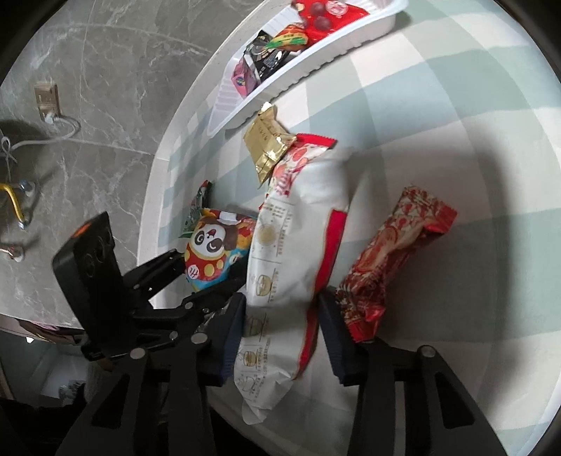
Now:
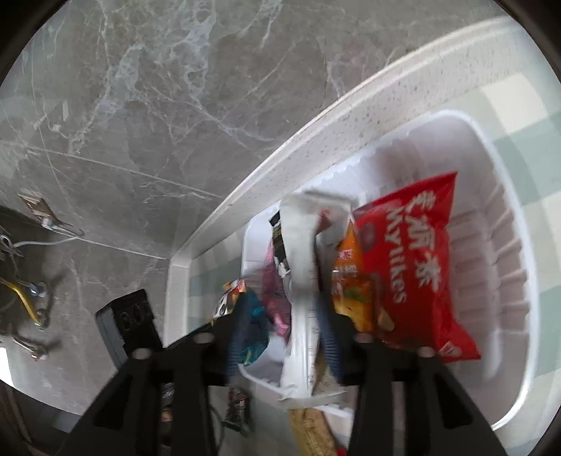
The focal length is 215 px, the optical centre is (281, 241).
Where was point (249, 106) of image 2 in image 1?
out of view
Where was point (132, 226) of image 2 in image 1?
[129, 101]
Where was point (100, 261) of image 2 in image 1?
[89, 156]
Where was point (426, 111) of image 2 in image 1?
out of view
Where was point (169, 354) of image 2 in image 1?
on the gripper
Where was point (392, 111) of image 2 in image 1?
out of view
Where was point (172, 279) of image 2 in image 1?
[154, 170]
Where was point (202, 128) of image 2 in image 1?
out of view
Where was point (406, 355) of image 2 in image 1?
on the gripper
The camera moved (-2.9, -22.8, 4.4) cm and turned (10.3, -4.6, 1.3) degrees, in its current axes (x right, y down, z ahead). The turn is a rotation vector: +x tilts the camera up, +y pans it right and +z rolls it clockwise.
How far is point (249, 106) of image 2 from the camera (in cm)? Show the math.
In image 1: out of view, so can't triangulate
Depth by eye ≈ 14.6 cm
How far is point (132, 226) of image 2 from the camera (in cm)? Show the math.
In image 1: (129, 101)
Lens distortion: too large to triangulate
Depth by eye ≈ 37.0 cm
